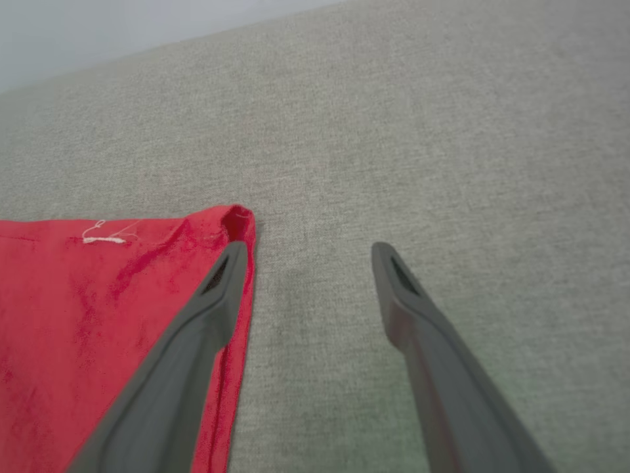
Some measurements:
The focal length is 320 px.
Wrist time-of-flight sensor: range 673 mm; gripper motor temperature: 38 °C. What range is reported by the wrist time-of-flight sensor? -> The reported range is 673 mm.
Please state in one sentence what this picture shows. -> The picture shows two grey gripper fingers above a grey, fabric-like surface, with a piece of red cloth lying on the left.
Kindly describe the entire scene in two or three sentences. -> A red cloth with a folded edge and a loose pale thread lies on the left of a plain grey, textured surface. Two dark grey gripper fingers extend into view from the bottom of the photo. The remainder of the surface appears empty, with a smooth, pale grey area beyond its edge at the upper left.
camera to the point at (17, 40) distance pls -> Around 42.8 cm.
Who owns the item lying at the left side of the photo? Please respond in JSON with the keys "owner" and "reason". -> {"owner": null, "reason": "The owner cannot be determined from the photo."}
